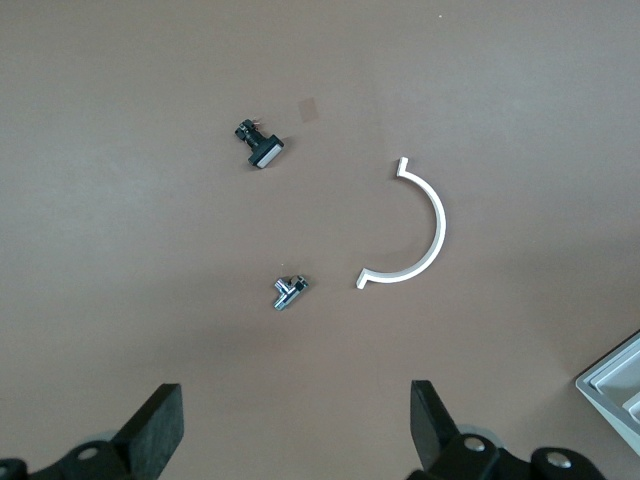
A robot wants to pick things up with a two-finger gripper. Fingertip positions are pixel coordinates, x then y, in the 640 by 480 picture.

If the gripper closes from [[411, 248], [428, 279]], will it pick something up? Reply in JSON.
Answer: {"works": true}

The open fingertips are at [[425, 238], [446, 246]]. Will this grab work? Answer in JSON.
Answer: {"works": true}

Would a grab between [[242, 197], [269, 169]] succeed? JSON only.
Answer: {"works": false, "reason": "slips"}

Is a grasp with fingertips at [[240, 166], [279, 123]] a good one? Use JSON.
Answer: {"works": true}

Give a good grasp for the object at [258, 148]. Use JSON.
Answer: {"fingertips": [[242, 159], [268, 130]]}

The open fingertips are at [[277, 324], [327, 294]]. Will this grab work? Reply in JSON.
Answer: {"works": false, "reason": "misses"}

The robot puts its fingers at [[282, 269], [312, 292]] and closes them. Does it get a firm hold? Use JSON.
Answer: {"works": true}

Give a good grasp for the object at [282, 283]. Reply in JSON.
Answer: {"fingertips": [[273, 274], [299, 301]]}

